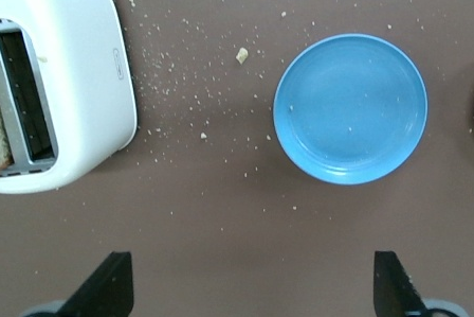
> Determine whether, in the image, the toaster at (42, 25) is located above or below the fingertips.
Above
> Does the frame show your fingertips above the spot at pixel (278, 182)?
No
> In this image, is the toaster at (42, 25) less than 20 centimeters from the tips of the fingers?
No
